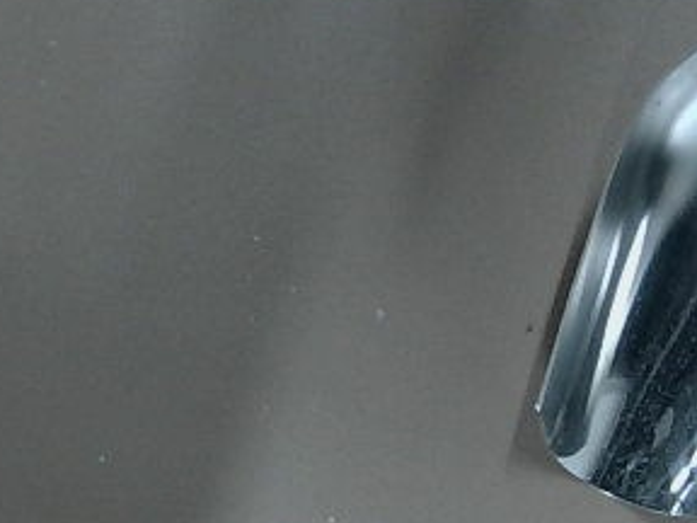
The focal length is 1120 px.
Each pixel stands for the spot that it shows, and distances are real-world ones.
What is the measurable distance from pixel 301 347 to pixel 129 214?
2.54 inches

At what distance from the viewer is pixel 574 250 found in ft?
1.117

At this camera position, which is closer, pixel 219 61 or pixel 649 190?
pixel 649 190

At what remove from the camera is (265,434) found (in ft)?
1.105

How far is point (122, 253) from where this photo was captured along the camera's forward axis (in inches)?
13.43

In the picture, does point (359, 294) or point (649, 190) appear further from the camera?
point (359, 294)

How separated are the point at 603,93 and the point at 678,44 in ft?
0.091

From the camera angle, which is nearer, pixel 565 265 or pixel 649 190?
pixel 649 190

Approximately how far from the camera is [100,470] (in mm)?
336

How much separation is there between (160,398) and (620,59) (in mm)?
174

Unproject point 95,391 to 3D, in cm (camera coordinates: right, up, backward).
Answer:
(-7.5, -3.9, -33.8)

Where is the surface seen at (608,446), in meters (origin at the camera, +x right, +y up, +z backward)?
(0.077, -0.055, -0.326)

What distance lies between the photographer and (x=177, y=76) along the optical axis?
345 mm

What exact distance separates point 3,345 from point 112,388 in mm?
34

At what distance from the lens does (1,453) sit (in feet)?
1.105

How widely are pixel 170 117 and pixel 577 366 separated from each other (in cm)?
14.2

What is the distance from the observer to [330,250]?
0.341 m

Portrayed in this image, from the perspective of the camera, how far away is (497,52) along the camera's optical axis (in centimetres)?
34.4

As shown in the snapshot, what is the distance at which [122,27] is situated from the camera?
0.346 meters

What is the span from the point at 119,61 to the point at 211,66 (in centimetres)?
2.7

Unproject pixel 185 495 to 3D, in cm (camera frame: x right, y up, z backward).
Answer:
(-4.9, -7.0, -33.6)
